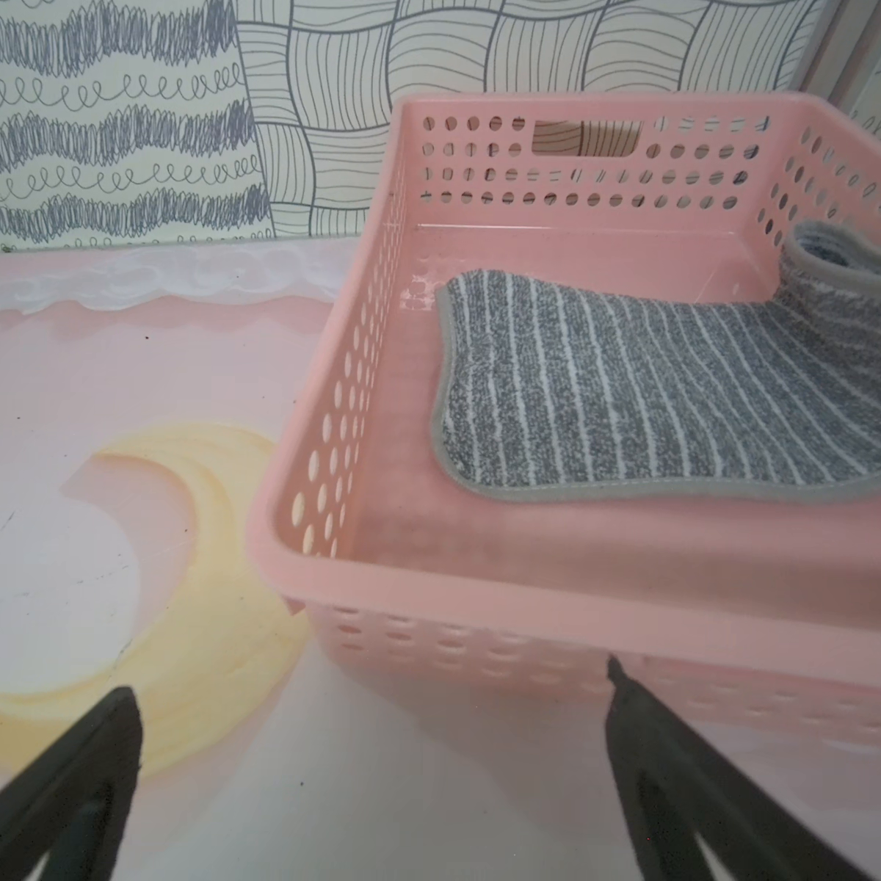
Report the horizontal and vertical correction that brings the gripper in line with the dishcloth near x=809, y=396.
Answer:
right 19.7 centimeters; up 0.3 centimeters
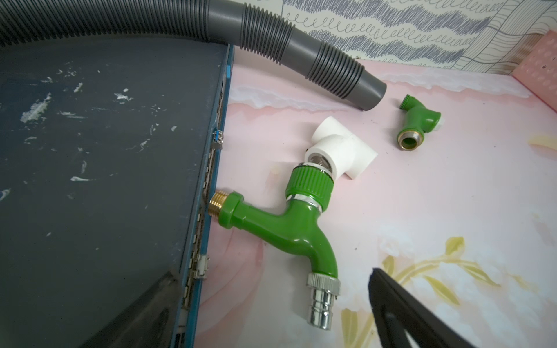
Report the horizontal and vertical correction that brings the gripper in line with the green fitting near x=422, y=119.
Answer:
right 19.3 centimeters; up 2.8 centimeters
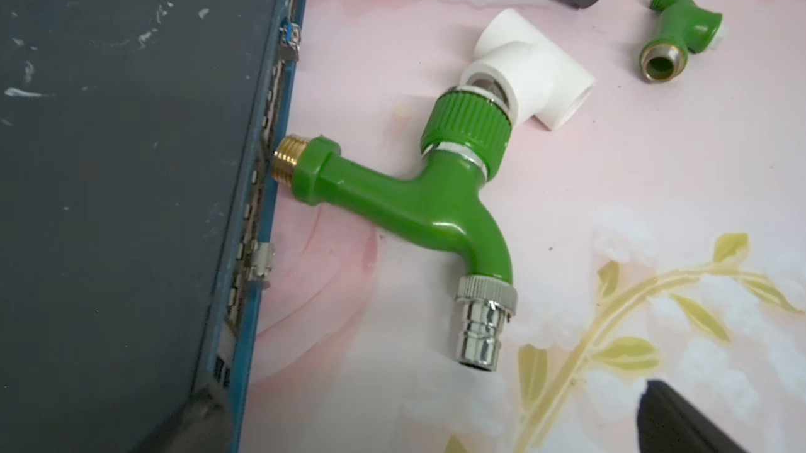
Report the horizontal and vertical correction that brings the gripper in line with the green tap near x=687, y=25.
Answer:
right 17.4 centimeters; up 3.8 centimeters
